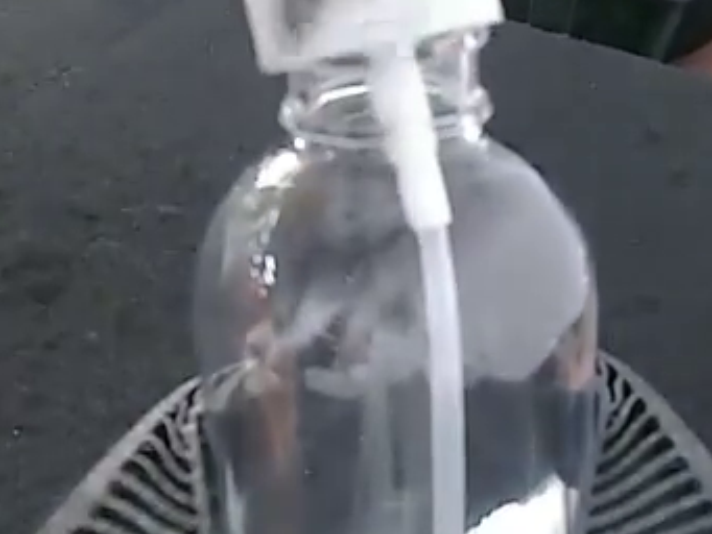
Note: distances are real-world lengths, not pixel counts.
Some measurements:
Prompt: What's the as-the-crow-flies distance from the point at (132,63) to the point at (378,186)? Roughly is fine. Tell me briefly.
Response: About 40 centimeters.

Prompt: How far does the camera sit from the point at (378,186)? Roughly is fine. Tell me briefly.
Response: I'd say 10 centimeters.

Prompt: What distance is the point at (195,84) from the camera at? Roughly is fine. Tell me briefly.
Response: Around 46 centimeters.

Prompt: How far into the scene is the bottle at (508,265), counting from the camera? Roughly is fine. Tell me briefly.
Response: 10 centimeters or so.

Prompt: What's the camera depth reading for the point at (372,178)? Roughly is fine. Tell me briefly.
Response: About 10 centimeters from the camera.

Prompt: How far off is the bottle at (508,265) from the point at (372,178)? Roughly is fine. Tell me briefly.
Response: The distance is about 2 centimeters.

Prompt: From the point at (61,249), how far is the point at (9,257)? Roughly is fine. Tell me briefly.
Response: It comes to 2 centimeters.

